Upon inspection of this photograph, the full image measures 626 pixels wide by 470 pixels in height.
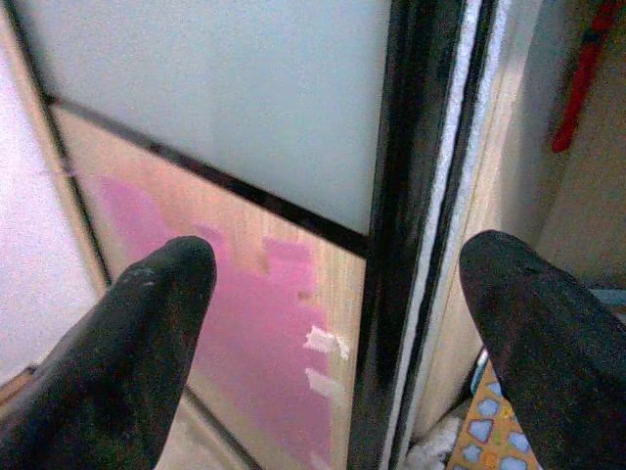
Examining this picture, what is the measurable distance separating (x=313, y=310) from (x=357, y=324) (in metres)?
0.05

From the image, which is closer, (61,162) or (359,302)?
(359,302)

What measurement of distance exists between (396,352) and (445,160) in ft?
0.54

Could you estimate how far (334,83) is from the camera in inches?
10.62

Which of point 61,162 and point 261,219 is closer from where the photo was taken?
point 261,219

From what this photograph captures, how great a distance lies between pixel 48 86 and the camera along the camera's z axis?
0.75 meters

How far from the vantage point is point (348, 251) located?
317 millimetres

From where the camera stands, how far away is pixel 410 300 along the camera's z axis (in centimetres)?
29.3

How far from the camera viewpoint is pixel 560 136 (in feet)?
1.44

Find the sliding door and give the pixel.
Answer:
[244, 108]

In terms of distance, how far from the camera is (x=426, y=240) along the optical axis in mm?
269

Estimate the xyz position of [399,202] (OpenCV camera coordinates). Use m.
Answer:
(0.055, -0.021, 0.262)

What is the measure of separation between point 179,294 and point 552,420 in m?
0.07

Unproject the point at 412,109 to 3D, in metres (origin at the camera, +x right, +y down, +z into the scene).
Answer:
(0.055, -0.071, 0.228)

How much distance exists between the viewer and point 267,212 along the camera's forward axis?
0.37m

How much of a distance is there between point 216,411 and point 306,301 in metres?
0.54

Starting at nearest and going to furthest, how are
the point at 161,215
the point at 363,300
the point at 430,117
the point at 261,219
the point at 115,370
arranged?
the point at 115,370 < the point at 430,117 < the point at 363,300 < the point at 261,219 < the point at 161,215

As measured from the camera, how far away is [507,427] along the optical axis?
513 mm
